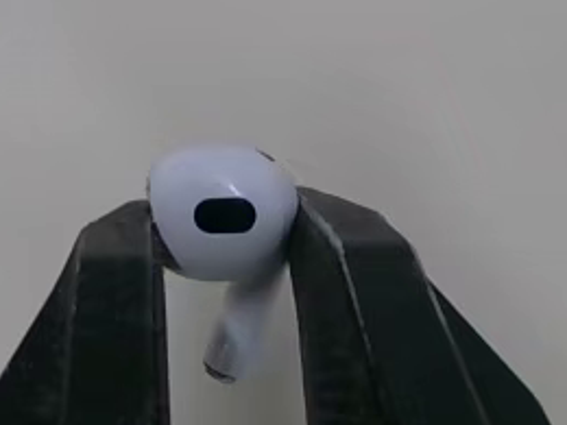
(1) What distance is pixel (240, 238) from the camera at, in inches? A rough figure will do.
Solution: Around 4 in.
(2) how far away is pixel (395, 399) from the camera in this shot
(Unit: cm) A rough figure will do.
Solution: Maybe 7 cm.
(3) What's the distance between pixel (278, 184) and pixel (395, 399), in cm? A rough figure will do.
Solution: 3 cm or so.
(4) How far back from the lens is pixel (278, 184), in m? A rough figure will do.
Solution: About 0.09 m from the camera.
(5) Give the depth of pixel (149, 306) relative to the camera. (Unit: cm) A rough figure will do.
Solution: Around 7 cm.
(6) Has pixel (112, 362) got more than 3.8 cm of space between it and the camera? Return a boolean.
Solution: true
